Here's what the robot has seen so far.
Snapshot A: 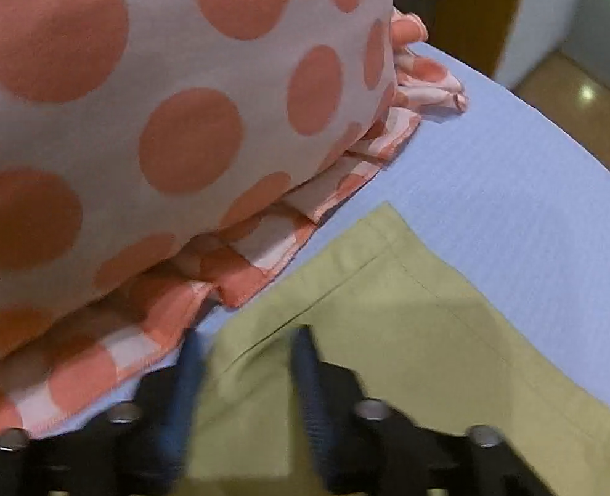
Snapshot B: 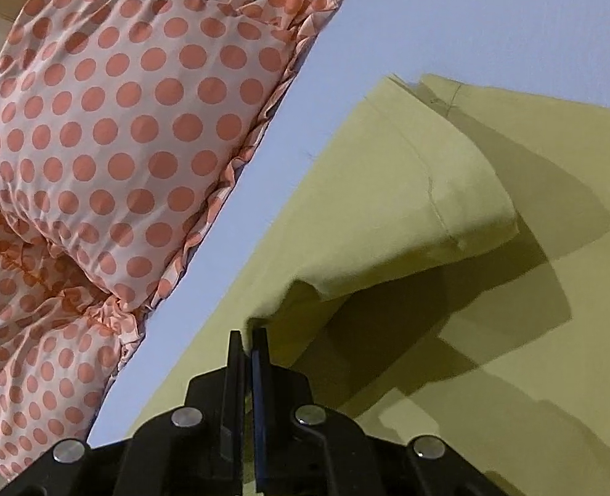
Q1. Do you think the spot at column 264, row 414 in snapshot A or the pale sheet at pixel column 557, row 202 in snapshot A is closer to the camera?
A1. The spot at column 264, row 414 in snapshot A.

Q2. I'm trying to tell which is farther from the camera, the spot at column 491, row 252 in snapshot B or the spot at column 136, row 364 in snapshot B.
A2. The spot at column 136, row 364 in snapshot B.

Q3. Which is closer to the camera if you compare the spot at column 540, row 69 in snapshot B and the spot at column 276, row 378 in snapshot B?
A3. The spot at column 276, row 378 in snapshot B.

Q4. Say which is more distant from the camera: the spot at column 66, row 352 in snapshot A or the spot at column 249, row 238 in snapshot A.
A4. The spot at column 249, row 238 in snapshot A.

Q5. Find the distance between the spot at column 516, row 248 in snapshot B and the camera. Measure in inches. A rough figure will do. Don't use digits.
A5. Five inches.

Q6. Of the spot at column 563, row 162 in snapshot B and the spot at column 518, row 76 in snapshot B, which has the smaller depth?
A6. The spot at column 563, row 162 in snapshot B.

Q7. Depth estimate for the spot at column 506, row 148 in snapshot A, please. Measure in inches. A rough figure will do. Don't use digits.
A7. Eight inches.

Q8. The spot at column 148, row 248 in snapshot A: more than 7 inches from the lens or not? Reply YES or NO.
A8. NO.

